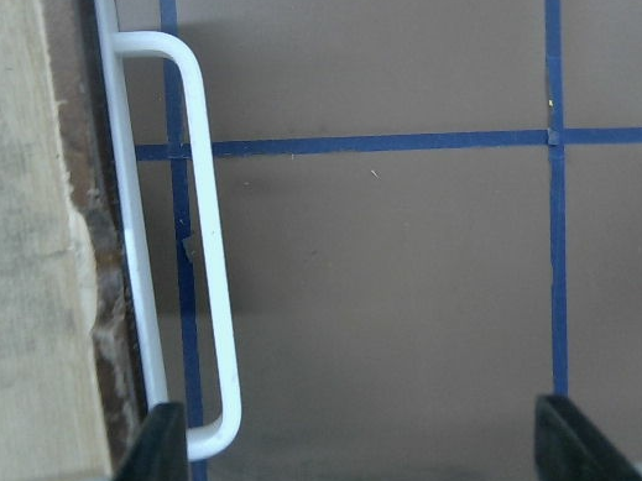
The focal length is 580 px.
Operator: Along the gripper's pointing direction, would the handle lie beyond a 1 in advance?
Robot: Yes
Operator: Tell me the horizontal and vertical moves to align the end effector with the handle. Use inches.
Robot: 2.1 in left and 1.6 in down in the gripper's frame.
